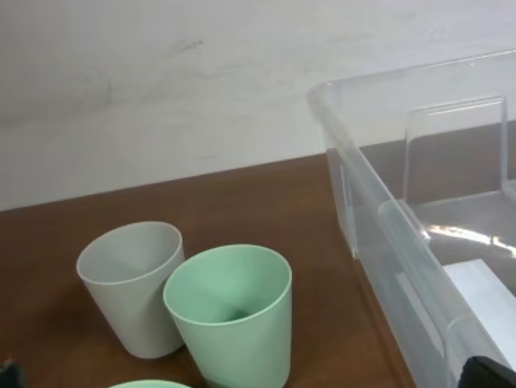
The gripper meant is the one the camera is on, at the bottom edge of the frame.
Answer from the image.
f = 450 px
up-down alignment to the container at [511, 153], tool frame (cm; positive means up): -5.8
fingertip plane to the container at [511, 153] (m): 0.354
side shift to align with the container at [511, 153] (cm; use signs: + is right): 25.8
